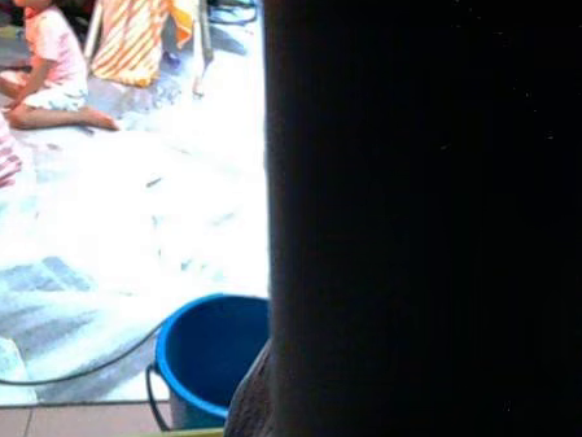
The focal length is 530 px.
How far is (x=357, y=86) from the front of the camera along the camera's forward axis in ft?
0.164

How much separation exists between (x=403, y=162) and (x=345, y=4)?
0.015 metres

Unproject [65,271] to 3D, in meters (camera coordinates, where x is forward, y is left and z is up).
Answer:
(1.276, 0.535, -0.127)

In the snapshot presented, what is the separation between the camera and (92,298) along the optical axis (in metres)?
1.214

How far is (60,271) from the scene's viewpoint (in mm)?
1274

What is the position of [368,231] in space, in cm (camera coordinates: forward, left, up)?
(5.3, -0.8, -0.1)

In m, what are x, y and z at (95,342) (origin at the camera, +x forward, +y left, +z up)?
(1.103, 0.406, -0.259)

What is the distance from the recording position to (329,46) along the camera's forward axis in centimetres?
5.0

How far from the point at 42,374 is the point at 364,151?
112.4 cm

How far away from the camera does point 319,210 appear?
0.181 ft

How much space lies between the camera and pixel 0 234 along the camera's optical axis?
1358mm

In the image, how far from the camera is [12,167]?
154.7 cm

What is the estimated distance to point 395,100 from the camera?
0.050m

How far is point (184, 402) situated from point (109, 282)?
63.3cm

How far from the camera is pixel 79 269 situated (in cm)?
129.3
